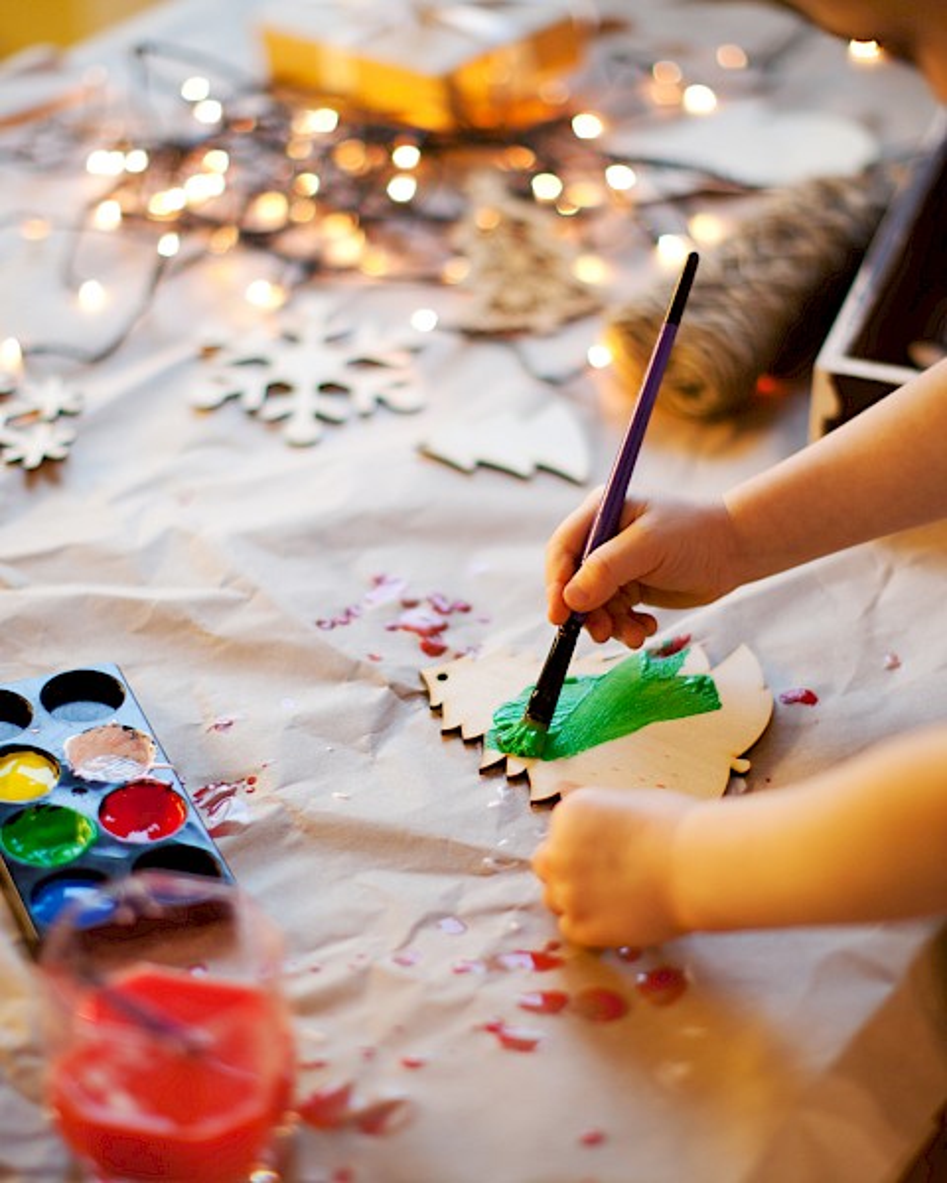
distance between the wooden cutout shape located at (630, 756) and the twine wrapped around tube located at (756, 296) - 23.2 cm
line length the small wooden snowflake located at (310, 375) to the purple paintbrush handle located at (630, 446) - 19.8 cm
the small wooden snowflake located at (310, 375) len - 8.0 cm
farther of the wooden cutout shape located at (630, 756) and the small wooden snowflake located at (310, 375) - the small wooden snowflake
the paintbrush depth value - 69.3 cm
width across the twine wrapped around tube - 5.4 cm
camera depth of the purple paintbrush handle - 68.7 cm
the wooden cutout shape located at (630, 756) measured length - 9.7 cm
